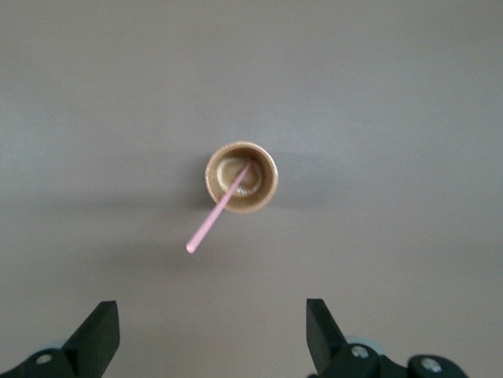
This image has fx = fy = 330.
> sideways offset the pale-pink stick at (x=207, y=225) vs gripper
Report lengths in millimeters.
14 mm to the left
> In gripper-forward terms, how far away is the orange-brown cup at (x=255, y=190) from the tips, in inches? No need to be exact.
11 in
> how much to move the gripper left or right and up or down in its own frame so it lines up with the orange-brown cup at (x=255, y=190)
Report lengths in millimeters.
41 mm to the right, 24 mm up
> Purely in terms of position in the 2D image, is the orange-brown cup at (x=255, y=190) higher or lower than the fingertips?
higher
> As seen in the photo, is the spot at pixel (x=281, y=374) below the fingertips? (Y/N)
Y
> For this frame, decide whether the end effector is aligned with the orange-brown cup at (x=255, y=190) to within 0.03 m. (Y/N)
N
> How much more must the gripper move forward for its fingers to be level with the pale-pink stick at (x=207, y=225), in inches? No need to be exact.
6 in
